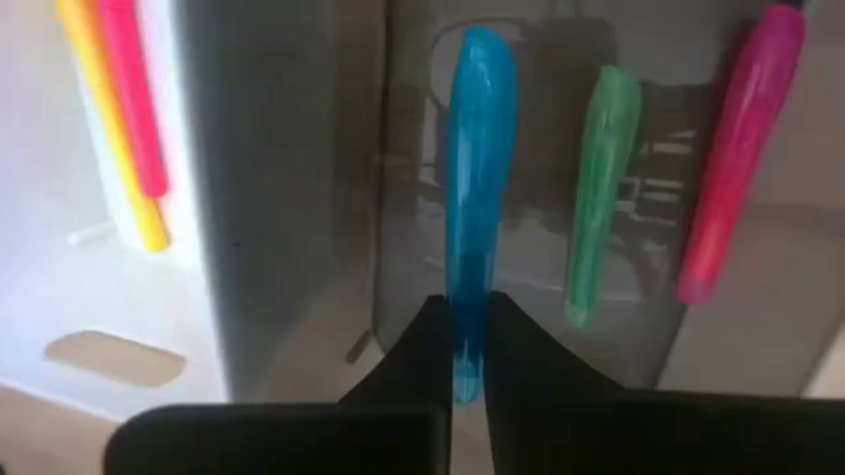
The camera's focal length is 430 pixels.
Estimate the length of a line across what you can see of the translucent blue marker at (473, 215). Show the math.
Physical size ~ 1.3 cm
Edge pixels: (446, 214), (499, 217)
Apparent size = sqrt((499 - 446)**2 + (217 - 214)**2) = 53 px
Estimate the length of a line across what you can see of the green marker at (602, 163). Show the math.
Physical size ~ 9.0 cm
Edge pixels: (570, 319), (622, 70)
Apparent size = sqrt((622 - 570)**2 + (319 - 70)**2) = 254 px
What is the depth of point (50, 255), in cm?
19.0
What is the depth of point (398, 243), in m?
0.180
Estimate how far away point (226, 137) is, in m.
0.097
